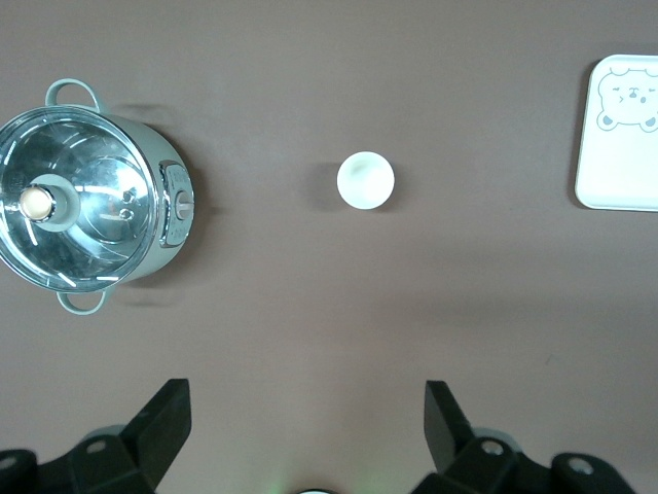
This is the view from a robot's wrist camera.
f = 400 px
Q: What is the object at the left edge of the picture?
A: It is a small electric cooking pot with a lid and two loop handles.
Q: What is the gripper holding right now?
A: The gripper isn't holding anything.
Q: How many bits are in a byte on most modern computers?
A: Eight bits
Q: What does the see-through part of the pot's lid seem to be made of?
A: It seems to be made of clear glass.
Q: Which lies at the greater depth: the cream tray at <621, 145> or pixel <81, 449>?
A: Out of the cream tray at <621, 145> and pixel <81, 449>, the one further from the camera is the cream tray at <621, 145>.
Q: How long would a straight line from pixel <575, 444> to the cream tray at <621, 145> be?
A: Straight-line distance, pixel <575, 444> to the cream tray at <621, 145>: 0.490 m.
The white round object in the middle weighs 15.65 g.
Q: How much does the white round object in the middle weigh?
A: It weighs 15.65 g.
